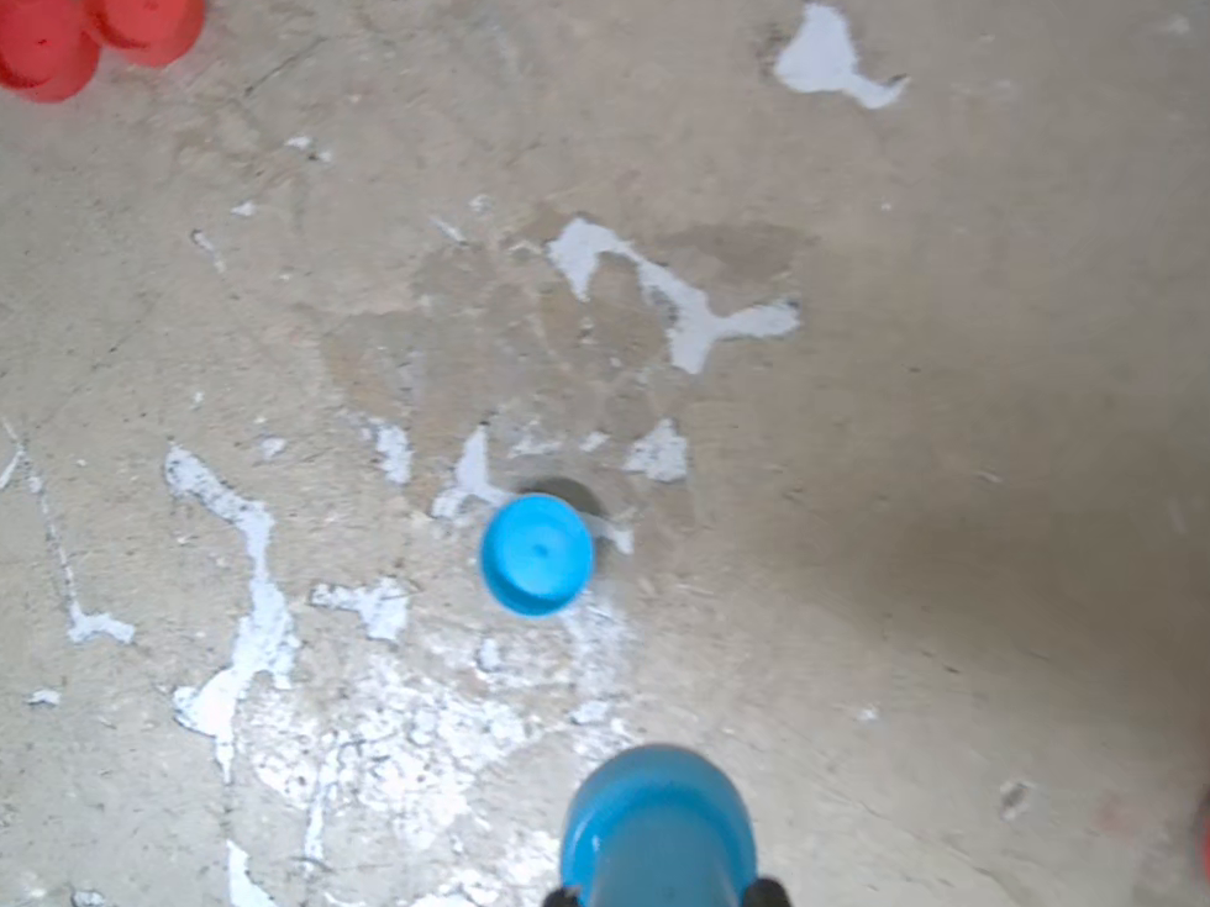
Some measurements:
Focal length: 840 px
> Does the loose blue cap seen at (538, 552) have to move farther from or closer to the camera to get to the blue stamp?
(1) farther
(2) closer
2
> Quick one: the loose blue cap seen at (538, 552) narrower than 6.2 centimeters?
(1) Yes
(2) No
1
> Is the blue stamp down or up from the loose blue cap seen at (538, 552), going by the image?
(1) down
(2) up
1
